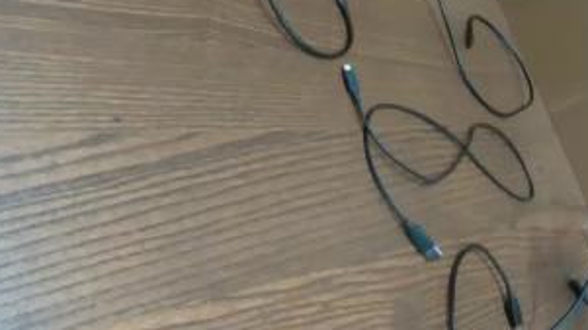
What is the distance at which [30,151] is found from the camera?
0.369 meters

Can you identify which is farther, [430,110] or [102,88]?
[430,110]

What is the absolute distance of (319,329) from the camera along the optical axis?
18.82 inches

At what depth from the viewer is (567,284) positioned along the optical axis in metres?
0.799

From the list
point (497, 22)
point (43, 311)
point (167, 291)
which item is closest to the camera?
point (43, 311)

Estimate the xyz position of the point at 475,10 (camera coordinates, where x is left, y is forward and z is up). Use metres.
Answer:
(-0.266, 0.938, 0.227)

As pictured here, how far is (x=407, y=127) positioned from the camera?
674 millimetres

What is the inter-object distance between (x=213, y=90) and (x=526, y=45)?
0.681 metres

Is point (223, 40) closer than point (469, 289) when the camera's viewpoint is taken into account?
Yes

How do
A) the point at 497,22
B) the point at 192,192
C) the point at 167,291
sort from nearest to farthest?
the point at 167,291
the point at 192,192
the point at 497,22

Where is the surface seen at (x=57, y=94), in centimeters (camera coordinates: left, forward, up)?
(15.0, 39.6, 4.5)

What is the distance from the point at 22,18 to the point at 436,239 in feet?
1.396

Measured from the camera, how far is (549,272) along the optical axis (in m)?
0.777

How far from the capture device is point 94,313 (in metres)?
0.360

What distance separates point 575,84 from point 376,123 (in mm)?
472

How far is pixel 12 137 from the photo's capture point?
365 millimetres

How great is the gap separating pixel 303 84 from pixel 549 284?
40.9 cm

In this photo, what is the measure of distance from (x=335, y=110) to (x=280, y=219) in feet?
0.488

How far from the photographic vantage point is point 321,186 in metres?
0.541

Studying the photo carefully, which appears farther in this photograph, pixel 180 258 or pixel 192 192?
pixel 192 192

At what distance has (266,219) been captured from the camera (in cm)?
48.1

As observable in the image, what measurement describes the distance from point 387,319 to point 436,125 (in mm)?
265

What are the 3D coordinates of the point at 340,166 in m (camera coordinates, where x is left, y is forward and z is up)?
(-0.041, 0.571, -0.001)
